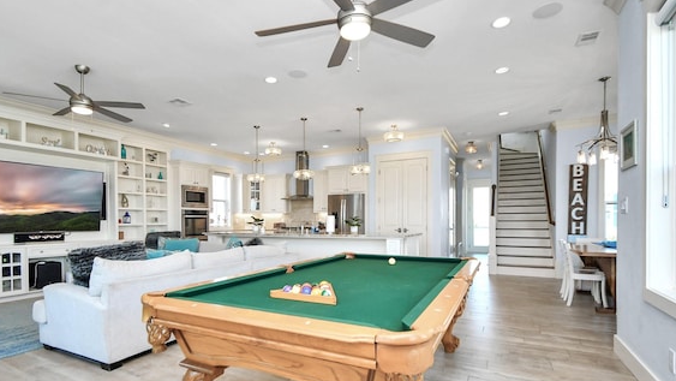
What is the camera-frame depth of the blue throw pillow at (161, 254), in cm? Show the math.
Edges: (146, 252), (173, 252)
Physical span parallel to the image plane ≈ 30.8 cm
Apparent span = 173 - 146 = 27 px
Focal length ≈ 340 px
Distance = focal length × physical span / apparent span = 340 × 30.8 / 27 = 387.9 cm
